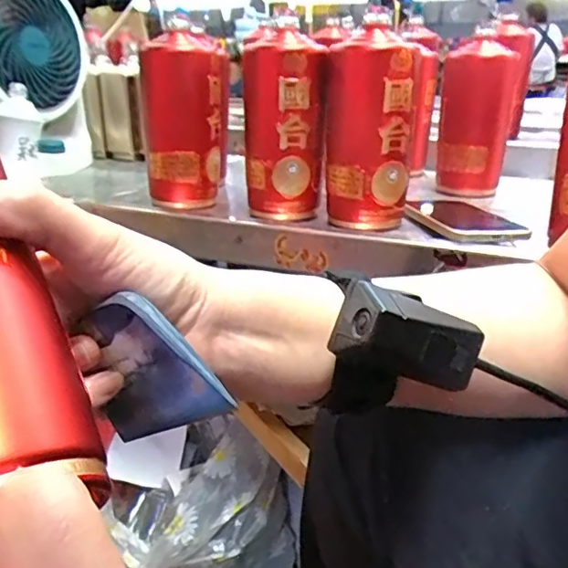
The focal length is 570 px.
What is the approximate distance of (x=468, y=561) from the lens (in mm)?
310

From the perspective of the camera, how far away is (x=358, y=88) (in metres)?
0.529

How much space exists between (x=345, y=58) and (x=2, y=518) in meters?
0.496

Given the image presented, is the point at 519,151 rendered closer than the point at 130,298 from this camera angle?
No

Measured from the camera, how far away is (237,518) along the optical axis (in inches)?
29.72

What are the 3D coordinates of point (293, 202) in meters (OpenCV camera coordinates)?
(0.010, -0.083, 0.575)

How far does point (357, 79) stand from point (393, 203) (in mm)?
119

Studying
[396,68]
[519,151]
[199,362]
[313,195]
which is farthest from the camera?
[519,151]

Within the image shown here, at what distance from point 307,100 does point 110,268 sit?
1.224 ft

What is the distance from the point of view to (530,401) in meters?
0.303

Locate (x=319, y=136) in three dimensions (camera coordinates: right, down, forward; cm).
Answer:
(3.4, -14.4, 55.5)

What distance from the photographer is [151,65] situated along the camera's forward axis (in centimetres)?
59.7

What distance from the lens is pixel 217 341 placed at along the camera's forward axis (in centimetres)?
24.6

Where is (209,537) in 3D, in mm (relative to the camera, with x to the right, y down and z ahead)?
(-97, 329, 737)

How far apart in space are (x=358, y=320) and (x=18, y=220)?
0.430 ft

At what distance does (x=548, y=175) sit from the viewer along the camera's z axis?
85.8cm

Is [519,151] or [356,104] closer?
[356,104]

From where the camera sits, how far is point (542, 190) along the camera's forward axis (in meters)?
0.862

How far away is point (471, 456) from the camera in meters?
0.315

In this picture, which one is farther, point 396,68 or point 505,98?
point 505,98

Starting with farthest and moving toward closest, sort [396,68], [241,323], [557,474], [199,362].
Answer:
[396,68], [557,474], [241,323], [199,362]

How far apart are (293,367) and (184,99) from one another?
0.447m

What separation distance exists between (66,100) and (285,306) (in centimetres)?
74.2
